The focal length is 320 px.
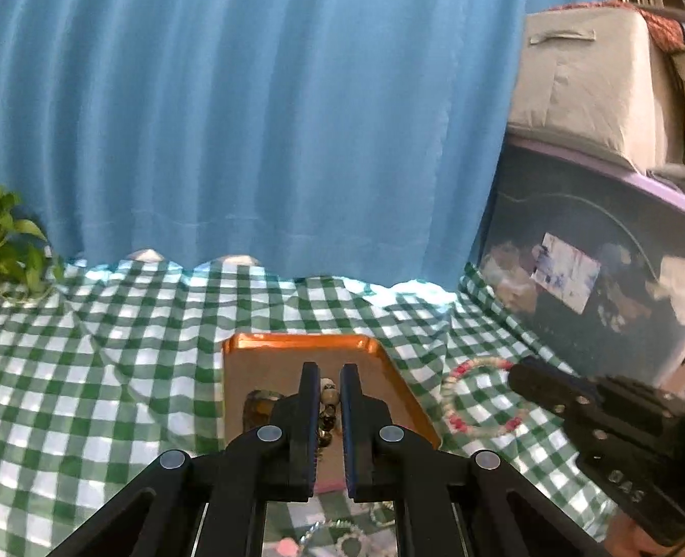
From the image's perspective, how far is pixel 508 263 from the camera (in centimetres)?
68.4

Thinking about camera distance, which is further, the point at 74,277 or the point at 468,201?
the point at 468,201

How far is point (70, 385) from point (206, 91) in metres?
0.495

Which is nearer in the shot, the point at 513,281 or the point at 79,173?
the point at 79,173

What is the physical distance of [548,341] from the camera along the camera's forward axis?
21.95 inches

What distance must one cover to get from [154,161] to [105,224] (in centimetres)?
15.5

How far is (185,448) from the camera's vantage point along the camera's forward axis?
0.260m

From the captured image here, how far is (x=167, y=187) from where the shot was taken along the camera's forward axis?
0.503 metres

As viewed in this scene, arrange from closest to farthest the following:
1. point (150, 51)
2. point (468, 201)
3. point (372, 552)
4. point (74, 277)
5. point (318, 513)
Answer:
point (372, 552), point (318, 513), point (150, 51), point (74, 277), point (468, 201)

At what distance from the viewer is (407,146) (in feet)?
1.811

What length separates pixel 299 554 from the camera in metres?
0.197

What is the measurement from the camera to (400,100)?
0.507m

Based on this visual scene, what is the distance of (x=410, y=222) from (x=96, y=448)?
2.111ft

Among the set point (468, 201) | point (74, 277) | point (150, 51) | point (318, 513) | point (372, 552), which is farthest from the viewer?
point (468, 201)

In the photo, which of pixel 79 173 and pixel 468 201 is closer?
pixel 79 173

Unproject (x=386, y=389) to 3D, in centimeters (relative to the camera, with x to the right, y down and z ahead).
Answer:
(6.5, 15.9, 43.2)

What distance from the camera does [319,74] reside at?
1.485 feet

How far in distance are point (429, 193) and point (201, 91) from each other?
476mm

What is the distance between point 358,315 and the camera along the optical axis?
23.28 inches

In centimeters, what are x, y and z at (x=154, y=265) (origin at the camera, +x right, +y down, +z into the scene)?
(-39.8, -3.0, 58.1)

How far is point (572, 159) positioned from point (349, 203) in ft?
1.533

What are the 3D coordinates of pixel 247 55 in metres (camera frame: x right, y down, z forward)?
(-0.162, -0.401, 0.440)

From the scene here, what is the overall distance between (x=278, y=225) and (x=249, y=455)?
548 millimetres
